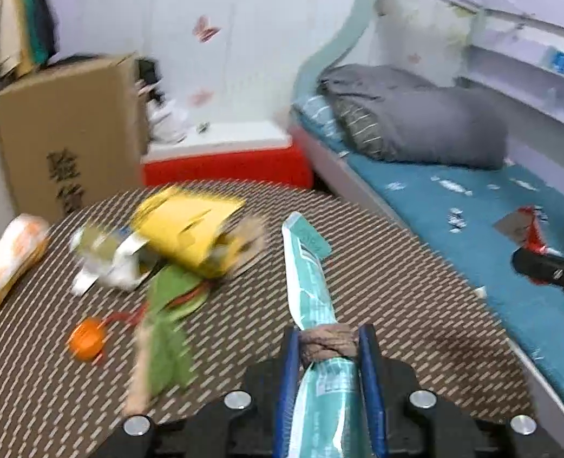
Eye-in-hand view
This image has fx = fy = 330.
If I'm looking through this camera, how far away is the long teal wrapper at <324, 411> (millimeters)? A rough figure will do.
Around 90 mm.
Estimate the distance from the camera to the green cloth at <167, 319>. Give it in millimeters. A rough figure will do.
Estimated at 241 mm.
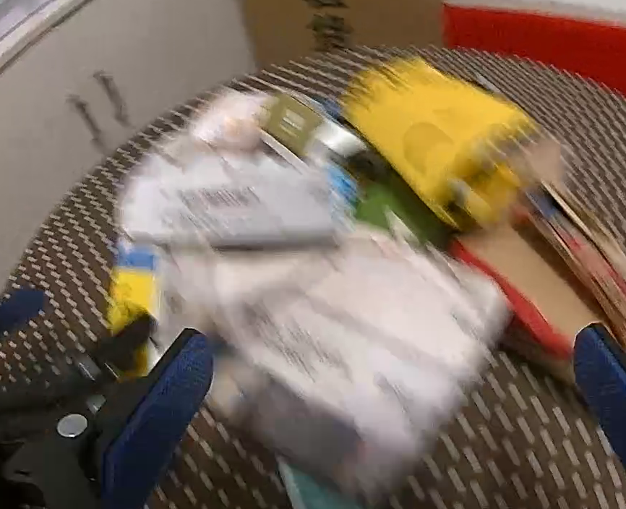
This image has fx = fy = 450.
If I'm looking through this camera, how far away is the white paper bag at <362, 330> (millimeters)? A rough figure will do.
Around 171 mm.
Estimate the distance from the camera to the red cooler at <557, 41>. Give it in millimeters. A rough figure will do.
Estimated at 1053 mm.
